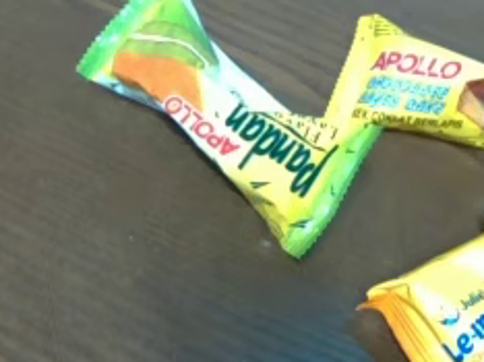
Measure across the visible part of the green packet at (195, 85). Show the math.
Actual size ≈ 11.8 cm
Edges: (111, 21), (342, 196)
Apparent size = sqrt((342 - 111)^2 + (196 - 21)^2) = 290 px
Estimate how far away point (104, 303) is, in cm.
22.8
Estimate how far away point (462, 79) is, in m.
0.276
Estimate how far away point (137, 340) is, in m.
0.222
